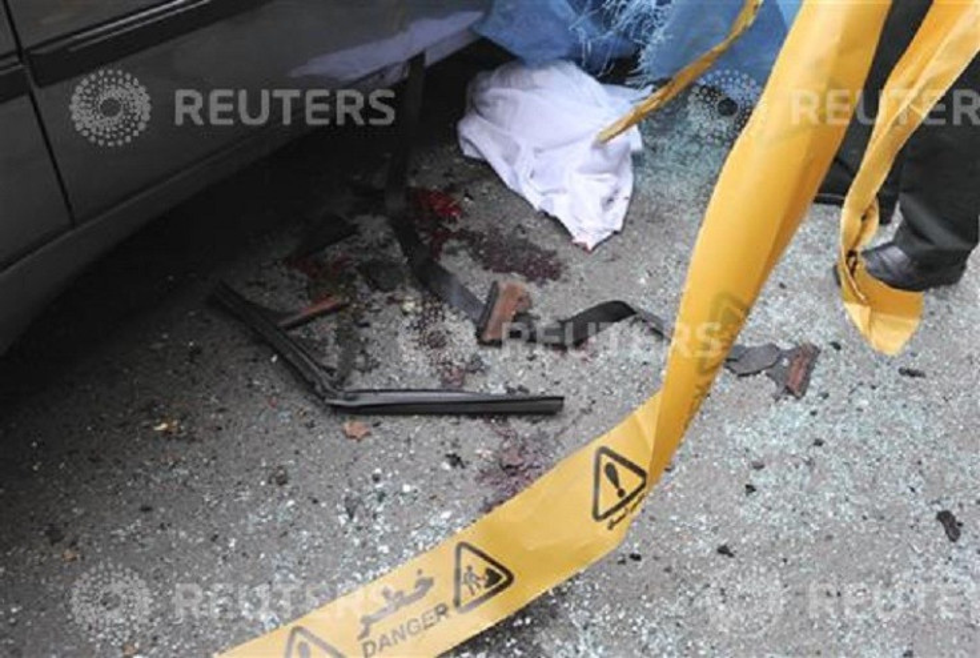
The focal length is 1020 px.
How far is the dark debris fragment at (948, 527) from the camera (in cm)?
206.1
